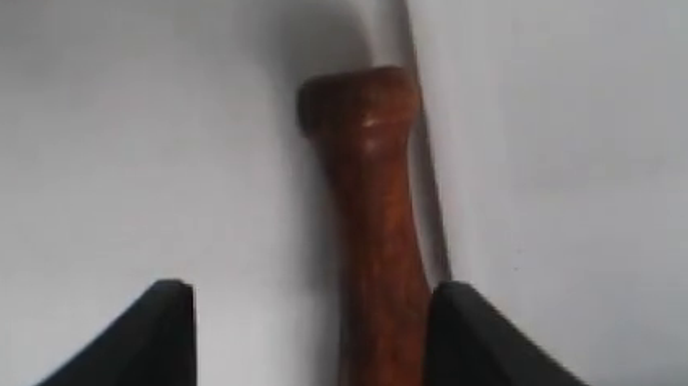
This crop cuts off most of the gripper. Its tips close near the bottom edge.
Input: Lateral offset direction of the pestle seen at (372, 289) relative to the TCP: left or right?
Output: right
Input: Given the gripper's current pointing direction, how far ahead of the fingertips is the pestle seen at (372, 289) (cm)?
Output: approximately 3.9 centimetres
